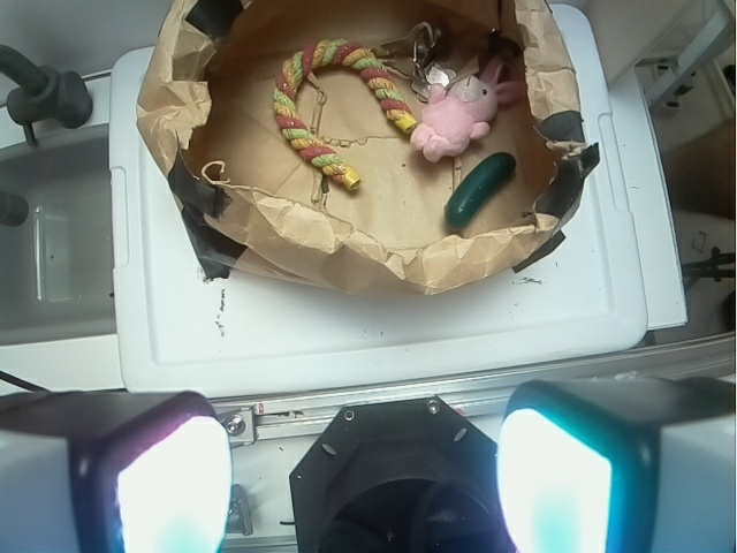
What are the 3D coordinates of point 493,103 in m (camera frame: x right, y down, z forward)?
(0.105, -0.130, 0.271)

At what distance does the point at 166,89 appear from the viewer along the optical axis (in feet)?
0.662

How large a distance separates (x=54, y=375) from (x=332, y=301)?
0.848 ft

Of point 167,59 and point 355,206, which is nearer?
point 167,59

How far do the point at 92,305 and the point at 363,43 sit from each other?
12.62 inches

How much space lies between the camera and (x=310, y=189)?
0.296 metres

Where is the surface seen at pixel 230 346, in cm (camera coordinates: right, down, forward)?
(-9.5, 5.1, 30.2)

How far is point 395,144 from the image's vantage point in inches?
11.78

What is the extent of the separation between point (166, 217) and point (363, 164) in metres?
0.168

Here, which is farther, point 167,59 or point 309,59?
point 309,59

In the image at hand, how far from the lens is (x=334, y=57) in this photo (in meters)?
0.294

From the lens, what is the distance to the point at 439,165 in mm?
296

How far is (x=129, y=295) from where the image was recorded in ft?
1.007

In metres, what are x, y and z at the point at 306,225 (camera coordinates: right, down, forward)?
(-0.021, -0.027, 0.181)

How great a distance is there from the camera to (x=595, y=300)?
0.988 feet

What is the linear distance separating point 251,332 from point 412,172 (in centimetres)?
17.9

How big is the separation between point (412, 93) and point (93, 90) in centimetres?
29.0

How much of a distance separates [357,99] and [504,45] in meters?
0.119

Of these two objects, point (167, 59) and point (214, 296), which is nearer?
point (167, 59)

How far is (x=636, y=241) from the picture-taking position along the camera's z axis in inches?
11.91

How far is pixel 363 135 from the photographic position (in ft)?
0.985
